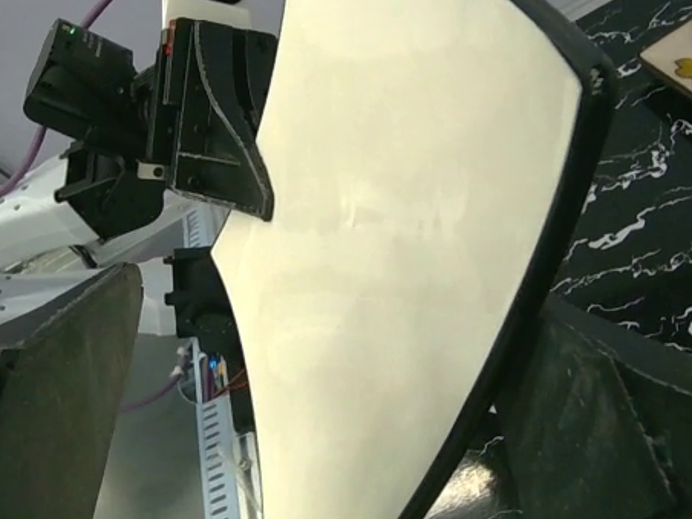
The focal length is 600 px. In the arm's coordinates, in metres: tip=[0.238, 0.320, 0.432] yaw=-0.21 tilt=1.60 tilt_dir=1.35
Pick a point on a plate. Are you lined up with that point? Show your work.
Plate: at (414, 253)
Where the gripper would land, going straight down: (360, 337)
Gap right in the picture ≈ 0.026 m
Gap up in the picture ≈ 0.003 m
Picture right, in the arm's axes = (cos(yaw), sin(yaw)) = (cos(-0.21), sin(-0.21)) = (0.978, -0.208)
Picture up, in the arm's axes = (-sin(yaw), cos(yaw)) = (0.208, 0.978)
Move = gap right * picture right + gap up * picture up = 0.026 * (0.978, -0.208) + 0.003 * (0.208, 0.978) = (0.026, -0.002) m
Goal = tip + move = (0.238, 0.320) + (0.026, -0.002) = (0.264, 0.318) m
Length of the move = sqrt(0.026^2 + (-0.002)^2) = 0.026 m
Lined up (within 0.02 m)? 0.026 >= 0.02, so no
